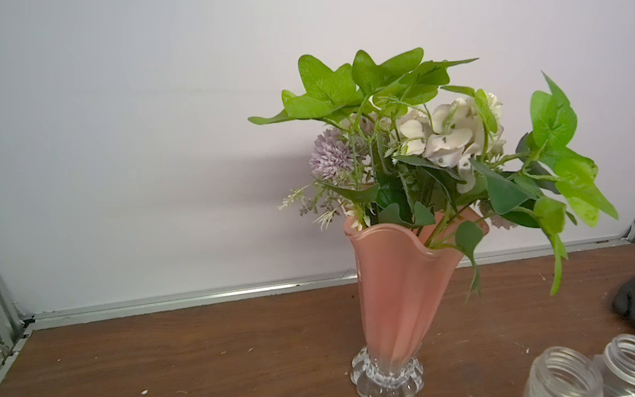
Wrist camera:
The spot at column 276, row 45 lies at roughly 47.1 cm from the camera.
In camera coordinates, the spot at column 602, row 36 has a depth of 52.0 cm.
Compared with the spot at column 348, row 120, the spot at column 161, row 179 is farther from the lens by 20.5 cm.
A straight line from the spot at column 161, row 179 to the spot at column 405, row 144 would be 36.7 cm long.
